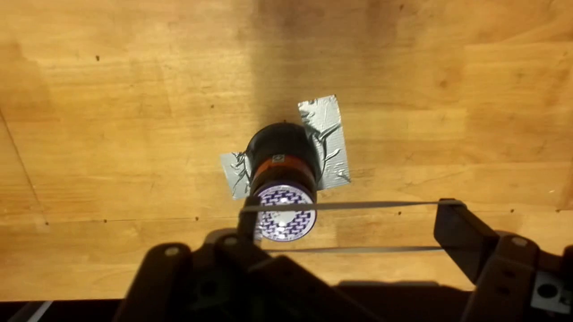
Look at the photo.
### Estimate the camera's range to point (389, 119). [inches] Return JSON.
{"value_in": 16.4}

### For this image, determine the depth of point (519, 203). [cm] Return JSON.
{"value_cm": 46.0}

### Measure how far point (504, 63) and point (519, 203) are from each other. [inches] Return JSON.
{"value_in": 7.9}

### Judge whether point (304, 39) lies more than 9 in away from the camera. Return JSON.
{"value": true}

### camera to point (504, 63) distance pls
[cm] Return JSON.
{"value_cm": 38.8}

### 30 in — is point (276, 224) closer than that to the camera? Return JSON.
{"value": true}

